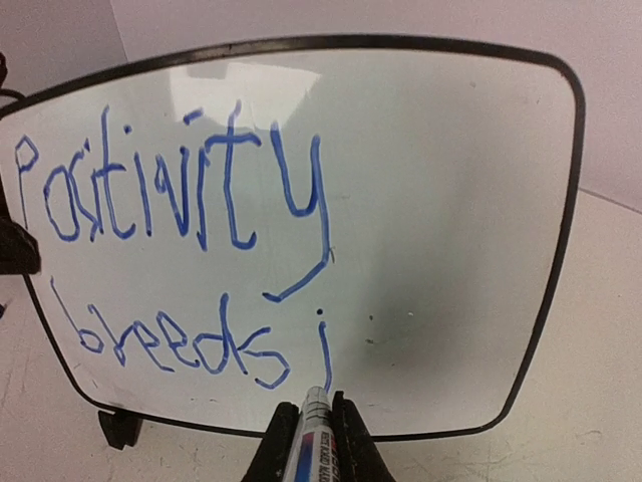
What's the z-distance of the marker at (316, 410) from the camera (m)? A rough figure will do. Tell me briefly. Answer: Around 0.08 meters.
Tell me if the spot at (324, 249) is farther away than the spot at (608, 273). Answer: no
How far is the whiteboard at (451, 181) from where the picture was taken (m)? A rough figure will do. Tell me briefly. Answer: The whiteboard at (451, 181) sits about 0.13 meters away.
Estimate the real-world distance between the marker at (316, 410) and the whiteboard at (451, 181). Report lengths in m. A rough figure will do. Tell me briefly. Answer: About 0.10 meters.
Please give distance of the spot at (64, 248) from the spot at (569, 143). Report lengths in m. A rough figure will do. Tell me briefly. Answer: Best guess: 0.26 meters.
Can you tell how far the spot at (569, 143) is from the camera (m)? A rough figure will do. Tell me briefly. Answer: Its depth is about 0.12 meters.
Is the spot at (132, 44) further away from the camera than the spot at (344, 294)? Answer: yes
